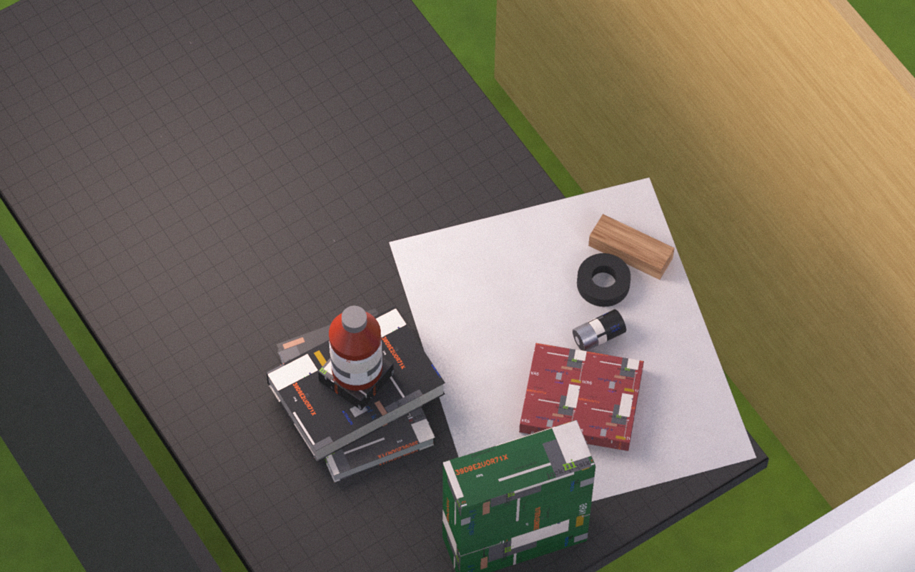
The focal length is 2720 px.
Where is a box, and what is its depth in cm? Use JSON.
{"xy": [582, 394], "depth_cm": 340.0}
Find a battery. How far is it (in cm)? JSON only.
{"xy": [599, 330], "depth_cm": 343.5}
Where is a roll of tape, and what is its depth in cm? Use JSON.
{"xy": [603, 267], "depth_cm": 349.9}
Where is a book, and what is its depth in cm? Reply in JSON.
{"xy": [339, 417], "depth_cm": 335.0}
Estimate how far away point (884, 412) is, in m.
3.93
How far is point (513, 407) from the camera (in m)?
3.42
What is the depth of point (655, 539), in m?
4.27
